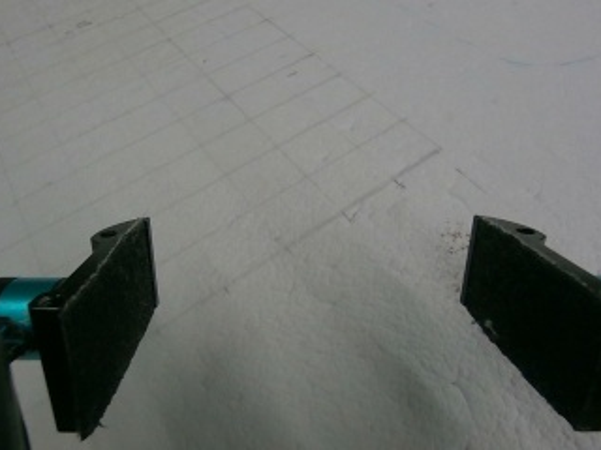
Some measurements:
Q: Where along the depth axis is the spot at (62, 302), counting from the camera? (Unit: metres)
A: 0.060 metres
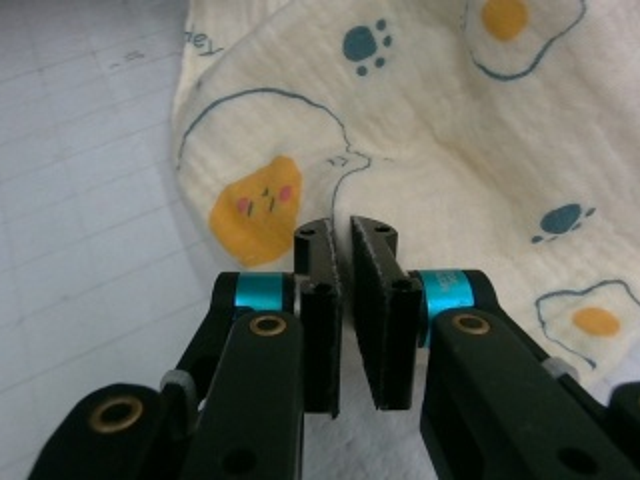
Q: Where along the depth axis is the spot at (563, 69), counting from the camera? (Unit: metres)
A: 0.109 metres
